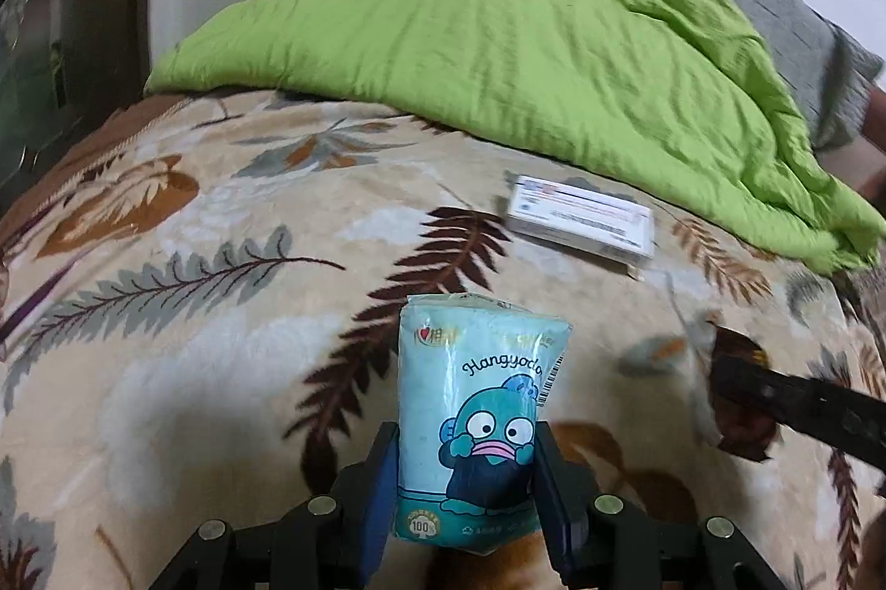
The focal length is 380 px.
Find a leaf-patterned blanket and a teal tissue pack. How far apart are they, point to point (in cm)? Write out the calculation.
Leaf-patterned blanket: at (184, 356), depth ≈ 14.8 cm
Teal tissue pack: at (480, 361), depth ≈ 10.5 cm
Offset in the image plane ≈ 14.1 cm
Depth offset = 14.8 − 10.5 = 4.3 cm
Total distance = √(offset in the image plane² + depth offset²) = √(14.1² + 4.3²) = 14.7 cm
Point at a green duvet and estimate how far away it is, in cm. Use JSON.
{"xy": [524, 35], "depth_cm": 36.2}
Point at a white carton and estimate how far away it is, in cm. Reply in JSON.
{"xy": [593, 222], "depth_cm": 26.2}
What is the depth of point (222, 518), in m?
0.11
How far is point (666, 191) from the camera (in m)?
0.40
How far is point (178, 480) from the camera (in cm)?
11.1
